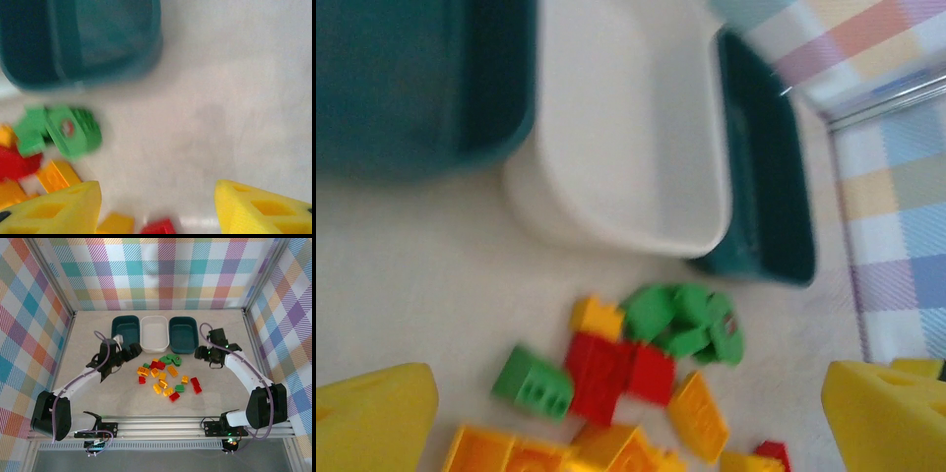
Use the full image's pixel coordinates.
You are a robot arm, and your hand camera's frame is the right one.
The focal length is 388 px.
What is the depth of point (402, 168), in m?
0.15
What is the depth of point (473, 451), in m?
0.17
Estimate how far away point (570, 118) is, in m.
0.28
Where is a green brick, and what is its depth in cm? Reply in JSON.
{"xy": [534, 384], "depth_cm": 19.3}
